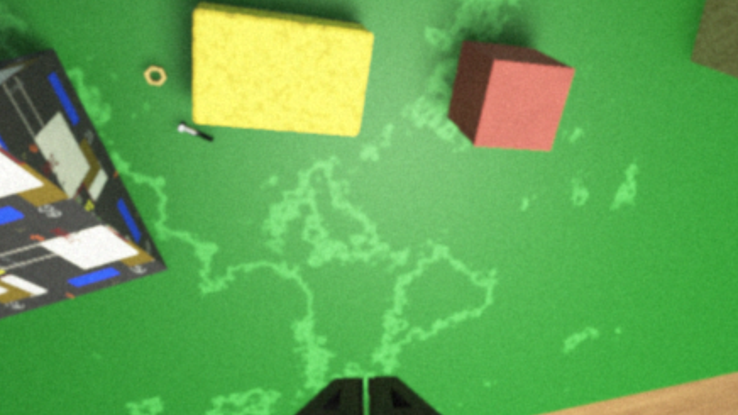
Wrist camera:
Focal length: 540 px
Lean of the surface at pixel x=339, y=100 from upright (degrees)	90
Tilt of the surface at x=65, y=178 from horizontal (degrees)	90
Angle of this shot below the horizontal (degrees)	59
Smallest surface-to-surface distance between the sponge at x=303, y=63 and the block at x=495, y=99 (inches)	2.5
